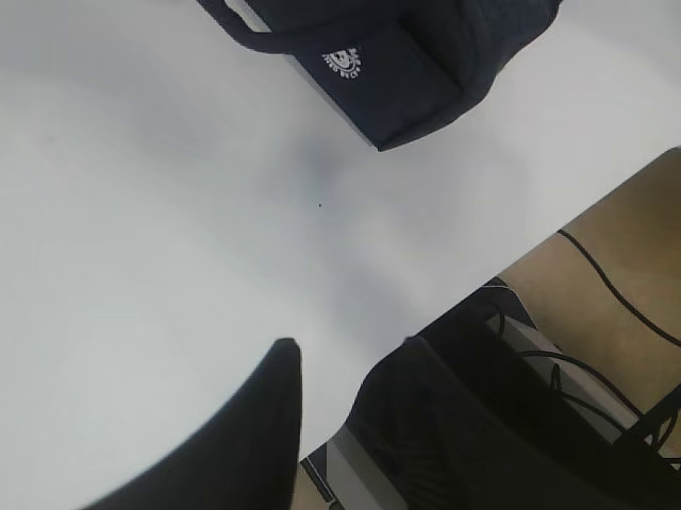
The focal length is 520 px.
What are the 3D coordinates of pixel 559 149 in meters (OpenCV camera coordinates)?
(0.190, -0.077, 0.458)

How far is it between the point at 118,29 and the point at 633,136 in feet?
1.434

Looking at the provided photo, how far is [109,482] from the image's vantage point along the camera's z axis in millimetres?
386

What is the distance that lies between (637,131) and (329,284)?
0.311 metres

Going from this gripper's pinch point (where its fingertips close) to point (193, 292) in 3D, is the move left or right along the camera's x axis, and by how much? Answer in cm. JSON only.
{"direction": "left", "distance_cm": 11.4}

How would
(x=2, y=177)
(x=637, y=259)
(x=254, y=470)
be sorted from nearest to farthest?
(x=254, y=470)
(x=2, y=177)
(x=637, y=259)

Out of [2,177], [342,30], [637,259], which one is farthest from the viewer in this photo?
[637,259]

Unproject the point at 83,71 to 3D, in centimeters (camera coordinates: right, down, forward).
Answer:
(-18.4, -11.9, 37.8)

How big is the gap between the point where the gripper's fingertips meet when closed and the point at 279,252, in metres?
0.294

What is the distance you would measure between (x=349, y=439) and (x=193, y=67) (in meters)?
0.687

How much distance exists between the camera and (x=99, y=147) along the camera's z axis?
1.251ft

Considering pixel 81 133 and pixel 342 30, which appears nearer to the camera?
pixel 342 30

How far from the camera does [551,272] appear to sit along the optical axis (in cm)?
137.7

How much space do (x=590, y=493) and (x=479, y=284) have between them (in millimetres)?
392

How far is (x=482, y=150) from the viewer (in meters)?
0.443

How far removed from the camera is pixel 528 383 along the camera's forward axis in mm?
766

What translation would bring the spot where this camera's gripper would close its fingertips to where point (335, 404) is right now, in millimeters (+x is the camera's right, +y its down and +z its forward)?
(-6, 102, 301)

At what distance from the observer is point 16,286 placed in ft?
1.217

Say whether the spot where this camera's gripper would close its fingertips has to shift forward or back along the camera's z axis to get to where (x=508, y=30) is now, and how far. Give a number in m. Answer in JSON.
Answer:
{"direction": "forward", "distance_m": 0.102}

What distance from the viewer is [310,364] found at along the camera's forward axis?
0.416 metres

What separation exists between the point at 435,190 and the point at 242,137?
0.163m

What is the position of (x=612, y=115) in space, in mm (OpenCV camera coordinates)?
(241, -109, 468)

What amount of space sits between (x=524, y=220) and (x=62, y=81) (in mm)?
377

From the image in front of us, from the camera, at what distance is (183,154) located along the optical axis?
393mm

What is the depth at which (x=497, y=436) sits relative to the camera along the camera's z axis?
0.079 meters

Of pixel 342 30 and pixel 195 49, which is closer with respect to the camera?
pixel 342 30
